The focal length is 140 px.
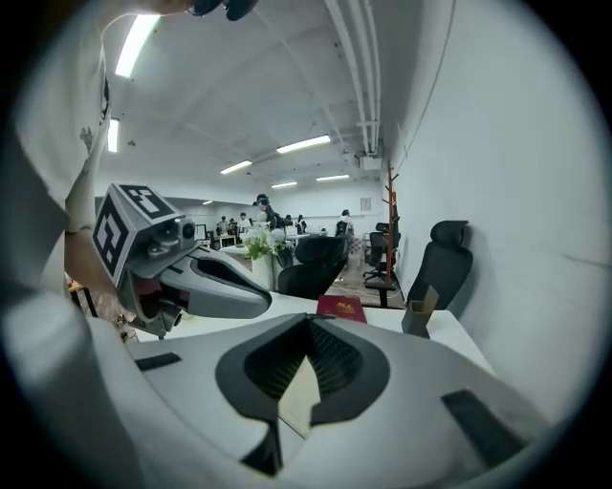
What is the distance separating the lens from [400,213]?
93.57 inches

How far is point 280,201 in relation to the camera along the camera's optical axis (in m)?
5.116

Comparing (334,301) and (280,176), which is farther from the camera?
(280,176)

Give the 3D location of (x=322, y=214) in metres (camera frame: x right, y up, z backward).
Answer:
(0.419, 0.917, -4.709)

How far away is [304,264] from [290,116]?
328.2 cm

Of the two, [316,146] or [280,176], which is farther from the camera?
[280,176]

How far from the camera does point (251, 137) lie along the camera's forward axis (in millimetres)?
3012

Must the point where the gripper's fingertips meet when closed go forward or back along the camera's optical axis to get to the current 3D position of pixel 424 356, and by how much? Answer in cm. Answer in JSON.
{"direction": "back", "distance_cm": 6.3}

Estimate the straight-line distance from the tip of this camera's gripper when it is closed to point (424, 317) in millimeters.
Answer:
451

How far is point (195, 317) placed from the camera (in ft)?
1.504

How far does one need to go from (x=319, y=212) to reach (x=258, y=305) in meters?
4.729

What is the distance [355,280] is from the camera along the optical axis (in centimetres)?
266.3

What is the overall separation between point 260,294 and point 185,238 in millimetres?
103

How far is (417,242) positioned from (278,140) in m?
3.871

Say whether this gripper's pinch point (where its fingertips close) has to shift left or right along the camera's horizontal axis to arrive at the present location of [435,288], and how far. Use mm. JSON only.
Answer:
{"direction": "right", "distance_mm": 756}

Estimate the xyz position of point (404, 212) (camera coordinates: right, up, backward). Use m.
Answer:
(1.539, 0.479, -2.067)

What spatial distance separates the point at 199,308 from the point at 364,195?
487.1 centimetres

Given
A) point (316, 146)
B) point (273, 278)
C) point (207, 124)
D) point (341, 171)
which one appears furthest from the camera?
point (341, 171)

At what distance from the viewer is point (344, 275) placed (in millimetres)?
2939

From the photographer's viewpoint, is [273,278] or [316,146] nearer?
[273,278]

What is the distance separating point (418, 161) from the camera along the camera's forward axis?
1.258 m

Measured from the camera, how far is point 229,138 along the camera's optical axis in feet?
9.510

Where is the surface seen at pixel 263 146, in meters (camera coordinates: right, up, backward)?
(-1.310, 2.682, -3.499)

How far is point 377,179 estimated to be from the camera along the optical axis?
418.9cm

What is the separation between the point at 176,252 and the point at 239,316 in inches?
3.50

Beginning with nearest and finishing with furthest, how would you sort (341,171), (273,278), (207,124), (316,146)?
(273,278) → (207,124) → (316,146) → (341,171)

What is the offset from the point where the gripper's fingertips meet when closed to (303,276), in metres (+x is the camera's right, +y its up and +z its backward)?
(-0.025, -0.118, -0.590)
